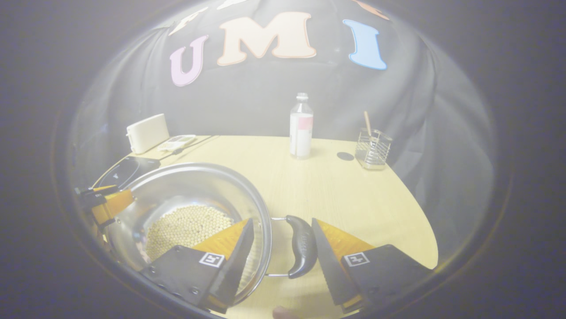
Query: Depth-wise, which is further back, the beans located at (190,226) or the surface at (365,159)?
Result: the surface at (365,159)
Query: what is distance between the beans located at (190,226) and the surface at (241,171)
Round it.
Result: about 20 cm
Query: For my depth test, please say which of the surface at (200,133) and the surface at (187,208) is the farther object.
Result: the surface at (200,133)
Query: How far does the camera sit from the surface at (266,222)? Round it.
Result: about 12 cm
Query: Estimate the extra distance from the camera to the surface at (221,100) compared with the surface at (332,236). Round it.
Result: about 39 cm
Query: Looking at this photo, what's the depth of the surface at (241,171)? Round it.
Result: about 35 cm
